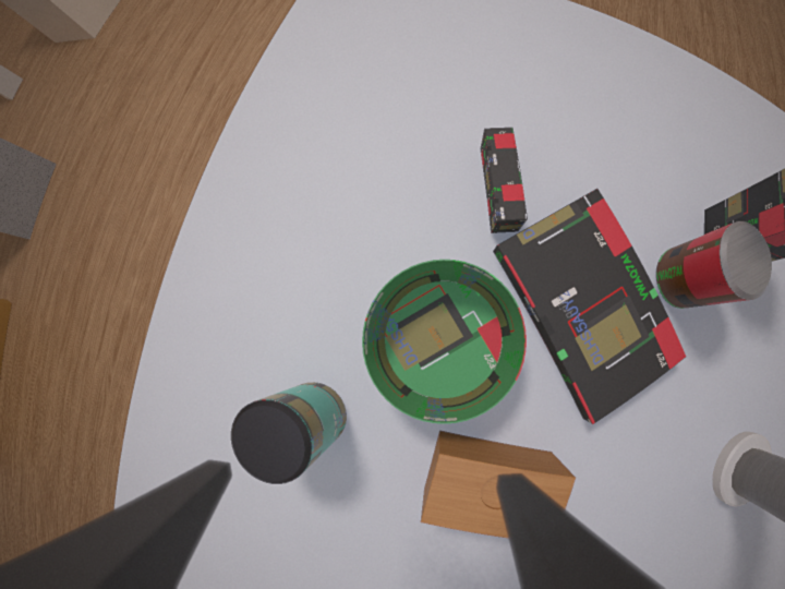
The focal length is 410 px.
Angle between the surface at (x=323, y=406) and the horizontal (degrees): 90 degrees
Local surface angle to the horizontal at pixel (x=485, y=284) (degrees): 83 degrees
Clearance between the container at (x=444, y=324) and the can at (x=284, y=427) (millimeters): 50 millimeters
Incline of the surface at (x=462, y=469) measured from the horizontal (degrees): 0 degrees
